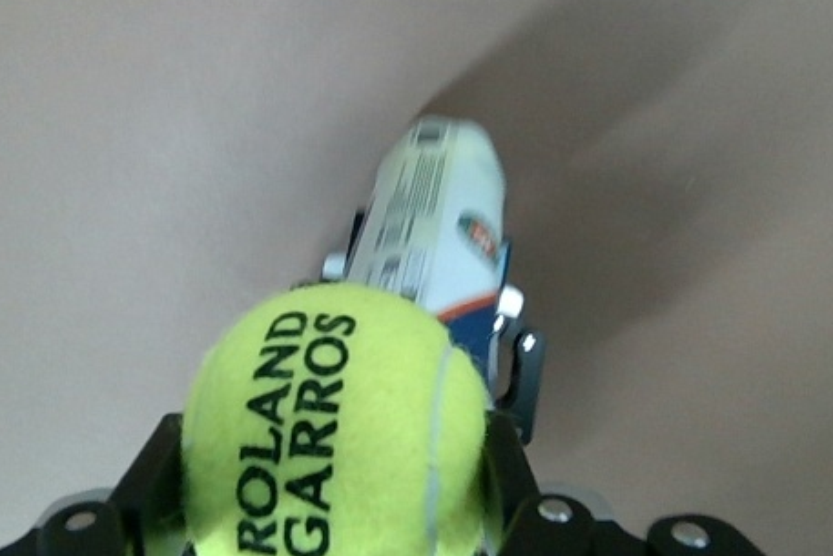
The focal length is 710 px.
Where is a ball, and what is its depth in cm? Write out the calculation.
Pixel: (332, 427)
Opposite edges: (183, 450), (482, 450)
Span in the image = 482 − 183 = 299 px
Actual span ≈ 5.9 cm
Depth = focal length × actual span / span in the image = 710 × 5.9 / 299 = 14.0 cm
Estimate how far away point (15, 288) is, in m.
0.536
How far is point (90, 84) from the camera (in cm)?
44.4
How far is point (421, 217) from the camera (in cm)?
30.4
